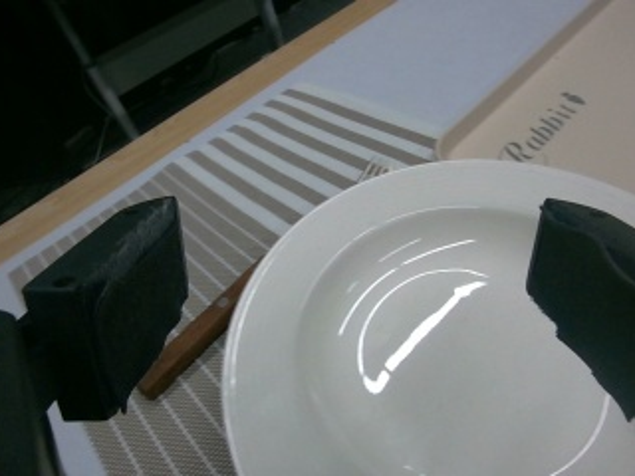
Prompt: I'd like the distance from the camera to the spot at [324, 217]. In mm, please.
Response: Somewhere near 238 millimetres.

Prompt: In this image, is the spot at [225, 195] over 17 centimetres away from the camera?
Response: Yes.

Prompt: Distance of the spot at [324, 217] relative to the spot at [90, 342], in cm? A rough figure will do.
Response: Best guess: 18 centimetres.

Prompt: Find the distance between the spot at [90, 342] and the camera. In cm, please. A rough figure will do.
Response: 7 centimetres, roughly.

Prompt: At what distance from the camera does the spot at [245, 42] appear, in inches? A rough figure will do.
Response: I'd estimate 75 inches.

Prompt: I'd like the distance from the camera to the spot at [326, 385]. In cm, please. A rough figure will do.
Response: About 19 centimetres from the camera.

